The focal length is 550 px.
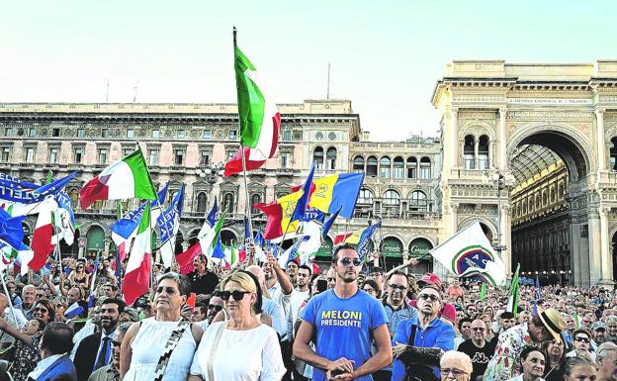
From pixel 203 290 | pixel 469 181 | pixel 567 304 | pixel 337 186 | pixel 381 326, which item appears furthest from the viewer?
pixel 469 181

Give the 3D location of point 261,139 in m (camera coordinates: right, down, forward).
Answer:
(-0.66, -0.72, 7.64)

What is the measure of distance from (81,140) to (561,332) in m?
53.7

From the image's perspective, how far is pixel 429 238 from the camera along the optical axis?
4559 cm

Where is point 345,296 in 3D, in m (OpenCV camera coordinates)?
(0.30, 0.87, 4.50)

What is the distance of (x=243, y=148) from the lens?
7312mm

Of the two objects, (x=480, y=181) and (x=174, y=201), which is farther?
(x=480, y=181)

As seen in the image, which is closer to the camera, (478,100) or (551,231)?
(478,100)

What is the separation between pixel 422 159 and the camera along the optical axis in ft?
167

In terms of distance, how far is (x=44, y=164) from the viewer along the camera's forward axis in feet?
173

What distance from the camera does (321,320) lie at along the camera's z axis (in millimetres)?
4422

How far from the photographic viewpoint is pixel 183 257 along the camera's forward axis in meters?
14.5

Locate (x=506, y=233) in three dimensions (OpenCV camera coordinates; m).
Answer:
(15.22, 3.26, 42.00)

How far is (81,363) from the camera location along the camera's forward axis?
576 cm

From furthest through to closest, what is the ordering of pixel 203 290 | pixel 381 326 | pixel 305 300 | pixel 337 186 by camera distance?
1. pixel 337 186
2. pixel 203 290
3. pixel 305 300
4. pixel 381 326

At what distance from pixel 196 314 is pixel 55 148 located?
172ft

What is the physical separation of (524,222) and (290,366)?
64.0m

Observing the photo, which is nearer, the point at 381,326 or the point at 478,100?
the point at 381,326

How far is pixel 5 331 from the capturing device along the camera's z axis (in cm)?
585

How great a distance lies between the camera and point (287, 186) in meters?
49.7

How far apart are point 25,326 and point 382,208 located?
43.7m

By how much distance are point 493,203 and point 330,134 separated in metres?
15.5

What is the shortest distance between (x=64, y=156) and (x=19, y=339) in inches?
2020
